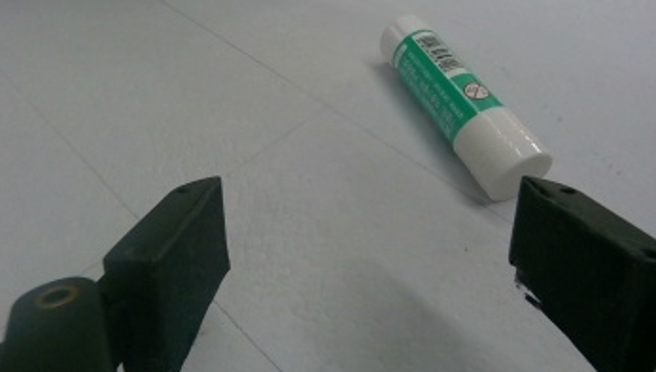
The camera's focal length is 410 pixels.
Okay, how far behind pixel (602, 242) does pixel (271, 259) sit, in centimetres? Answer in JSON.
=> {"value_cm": 7}
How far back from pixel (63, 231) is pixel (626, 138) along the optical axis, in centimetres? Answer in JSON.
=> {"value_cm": 4}
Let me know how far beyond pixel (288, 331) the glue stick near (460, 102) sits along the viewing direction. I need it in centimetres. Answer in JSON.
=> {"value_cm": 3}
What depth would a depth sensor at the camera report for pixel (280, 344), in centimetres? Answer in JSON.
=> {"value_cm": 12}
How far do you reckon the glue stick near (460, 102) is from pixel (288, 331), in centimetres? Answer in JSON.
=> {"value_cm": 10}
